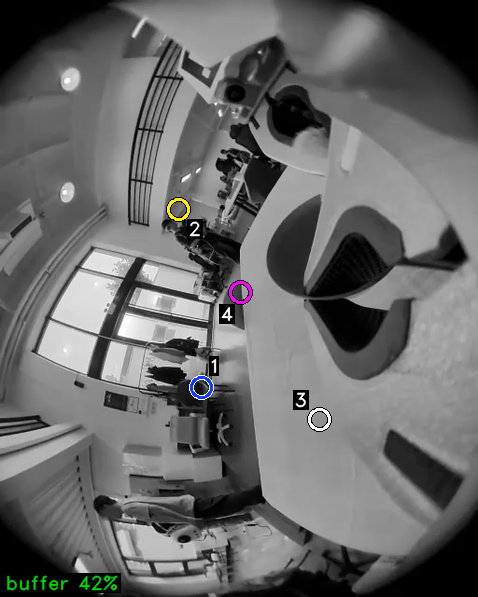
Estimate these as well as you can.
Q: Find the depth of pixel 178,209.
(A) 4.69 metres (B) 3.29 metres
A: A
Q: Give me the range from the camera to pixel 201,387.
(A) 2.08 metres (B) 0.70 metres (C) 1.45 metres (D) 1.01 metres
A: A
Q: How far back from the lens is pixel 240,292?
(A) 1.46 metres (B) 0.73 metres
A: B
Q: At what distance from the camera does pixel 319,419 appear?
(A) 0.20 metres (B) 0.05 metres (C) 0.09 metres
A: A
